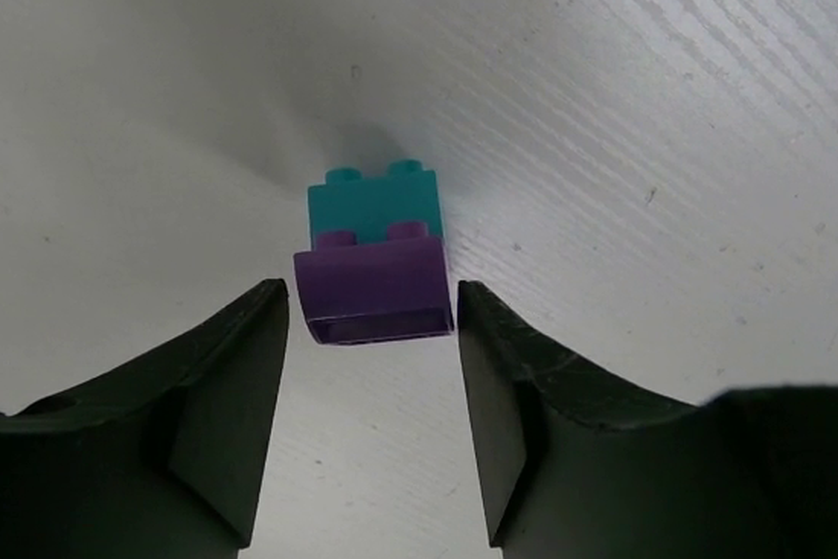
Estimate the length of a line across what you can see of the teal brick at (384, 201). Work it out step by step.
True size ≈ 3.1 cm
Opposite edges: (309, 209), (438, 197)
Apparent size = sqrt((438 - 309)^2 + (209 - 197)^2) = 130 px
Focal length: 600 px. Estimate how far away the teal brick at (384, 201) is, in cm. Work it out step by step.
Depth = focal length * true size / apparent size = 600 * 3.1 / 130 = 14.3 cm
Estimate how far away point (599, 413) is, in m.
0.066
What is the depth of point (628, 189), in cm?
16.8
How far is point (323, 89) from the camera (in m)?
0.158
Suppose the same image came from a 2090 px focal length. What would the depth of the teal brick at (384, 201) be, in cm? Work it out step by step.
Depth = focal length * true size / apparent size = 2090 * 3.1 / 130 = 49.8 cm
